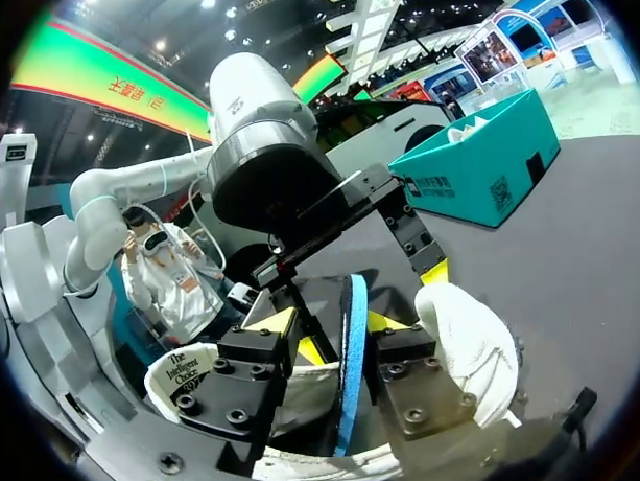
1. I'd like the distance from the camera to the point at (443, 253). (Unit: centimeters) A rough figure will do. Number only.
12
2. Which one is closer to the lens, the point at (266, 206) or the point at (335, 280), in this image?
point at (266, 206)
3. How far is the point at (450, 243) from where the picture was taken, in centimeters? A rough figure will do. Number only.
32
4. Would the point at (383, 152) be more than 200 centimeters from the camera in this shot? Yes or no?
Yes.
5. The point at (165, 97) is how far from the camera, in centimeters? A rough figure will do. Number only.
381
